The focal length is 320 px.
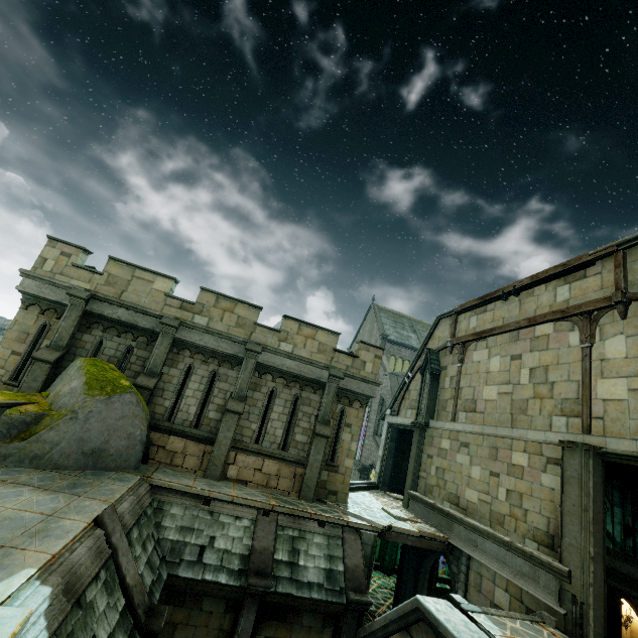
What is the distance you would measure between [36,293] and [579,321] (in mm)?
18453

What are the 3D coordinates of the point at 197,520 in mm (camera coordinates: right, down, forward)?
(-3580, 5927, 9448)

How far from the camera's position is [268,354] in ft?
42.7

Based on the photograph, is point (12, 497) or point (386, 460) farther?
point (386, 460)

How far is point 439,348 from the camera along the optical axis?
17346mm

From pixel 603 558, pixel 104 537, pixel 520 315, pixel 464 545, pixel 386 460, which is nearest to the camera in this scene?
pixel 104 537

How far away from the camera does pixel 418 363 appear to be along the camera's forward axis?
1916cm

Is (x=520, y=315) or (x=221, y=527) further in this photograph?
(x=520, y=315)

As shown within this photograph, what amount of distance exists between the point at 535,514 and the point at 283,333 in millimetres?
10233

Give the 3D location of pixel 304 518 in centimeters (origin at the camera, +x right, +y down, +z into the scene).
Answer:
(-46, 649, 1044)

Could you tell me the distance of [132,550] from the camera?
6986 millimetres

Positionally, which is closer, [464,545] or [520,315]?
[464,545]

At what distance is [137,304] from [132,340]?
1.32 m

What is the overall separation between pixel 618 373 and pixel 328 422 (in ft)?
30.5

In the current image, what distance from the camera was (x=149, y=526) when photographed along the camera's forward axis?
333 inches

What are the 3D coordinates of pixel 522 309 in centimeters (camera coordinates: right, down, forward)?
(817, -34, 1294)

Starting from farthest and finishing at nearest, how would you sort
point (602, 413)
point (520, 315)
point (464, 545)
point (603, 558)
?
point (520, 315) > point (464, 545) > point (602, 413) > point (603, 558)

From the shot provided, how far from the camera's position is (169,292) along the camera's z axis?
1268 centimetres

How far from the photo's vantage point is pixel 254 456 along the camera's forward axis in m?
12.2

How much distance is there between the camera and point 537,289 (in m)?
12.6

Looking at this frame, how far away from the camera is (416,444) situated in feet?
51.8

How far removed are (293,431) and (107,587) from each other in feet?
25.2

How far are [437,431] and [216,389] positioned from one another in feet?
33.3
